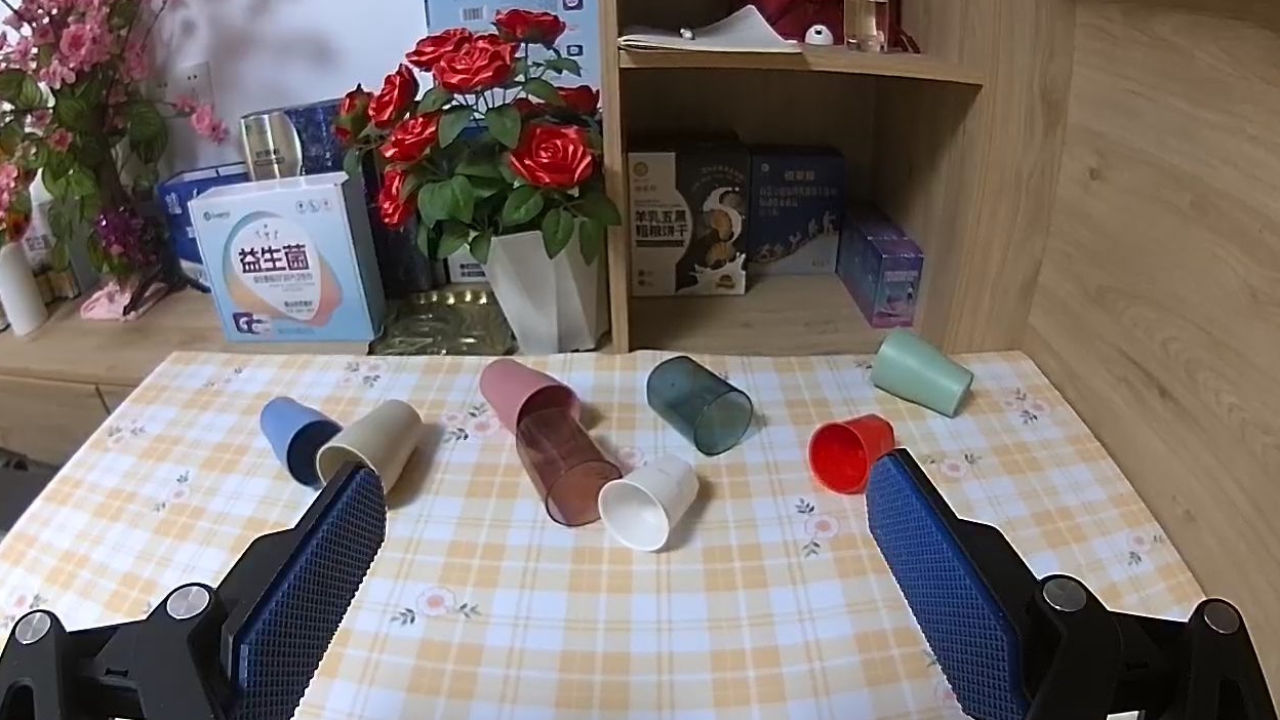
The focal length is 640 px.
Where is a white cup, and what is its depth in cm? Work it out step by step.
Pixel: (639, 507)
Opposite edges: (607, 528), (697, 485)
Span in the image = sqrt((697 - 607)^2 + (528 - 485)^2) = 100 px
Real span ≈ 8.2 cm
Distance from the camera = focal length * real span / span in the image = 640 * 8.2 / 100 = 52.5 cm
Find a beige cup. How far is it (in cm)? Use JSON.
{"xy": [383, 438], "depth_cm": 53.4}
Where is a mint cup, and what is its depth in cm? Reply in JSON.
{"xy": [913, 368], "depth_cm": 62.3}
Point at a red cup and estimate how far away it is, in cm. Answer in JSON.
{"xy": [844, 451], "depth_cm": 54.9}
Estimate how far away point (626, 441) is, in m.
0.62
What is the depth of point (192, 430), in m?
0.62
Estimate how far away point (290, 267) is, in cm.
81.0
